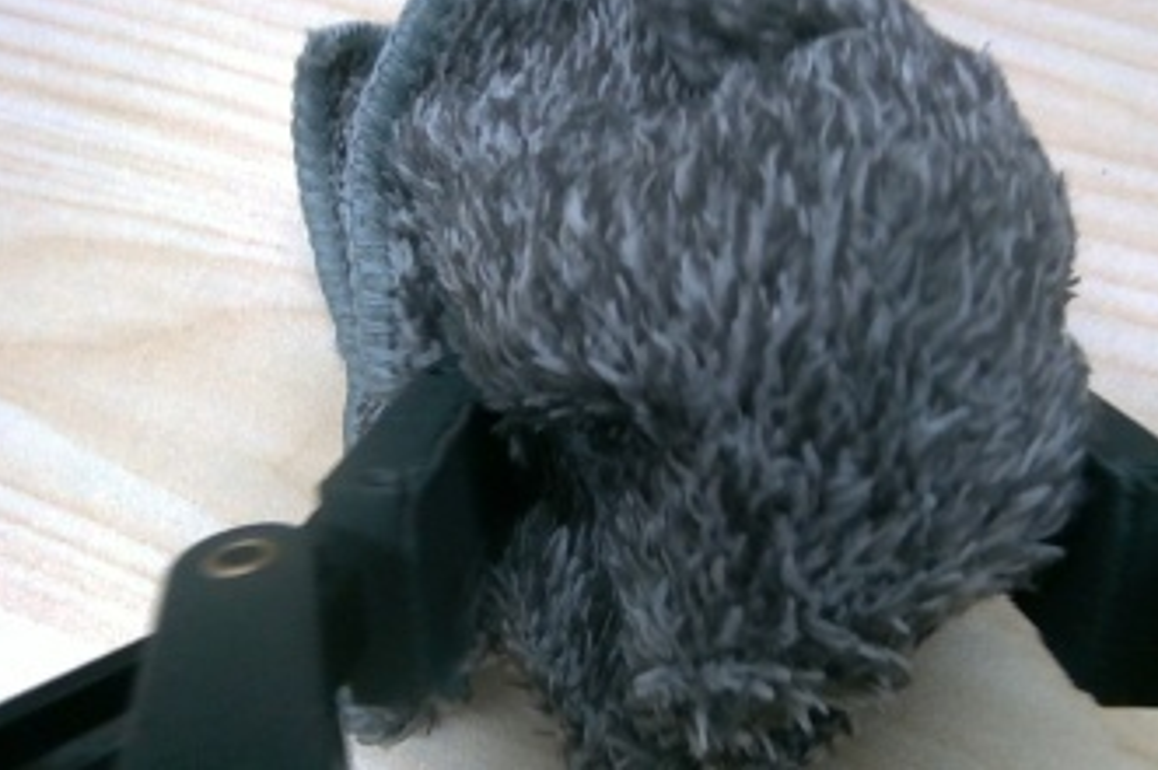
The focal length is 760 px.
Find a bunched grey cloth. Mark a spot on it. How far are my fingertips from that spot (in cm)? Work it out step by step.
Where the fingertips would meet: at (726, 408), depth ≈ 11.2 cm
Bunched grey cloth: at (732, 313), depth ≈ 6.6 cm
Forward = object depth - fingertip depth = 6.6 - 11.2 = -4.6 cm
Right of the fingertips ≈ -0.3 cm
Down from the fingertips ≈ -1.2 cm
Straight-line distance = √(forward² + right² + down²) = √((-4.6)² + (-0.3)² + (-1.2)²) = 4.8 cm
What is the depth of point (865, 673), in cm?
6.8
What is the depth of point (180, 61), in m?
0.15
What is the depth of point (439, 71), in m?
0.09
